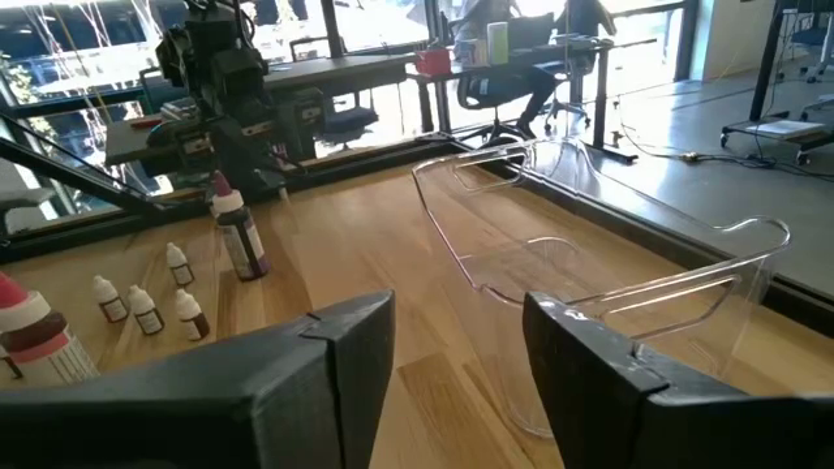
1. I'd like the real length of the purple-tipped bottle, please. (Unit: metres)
Around 0.119 metres long.
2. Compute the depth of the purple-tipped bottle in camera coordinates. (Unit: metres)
0.437 metres from the camera.
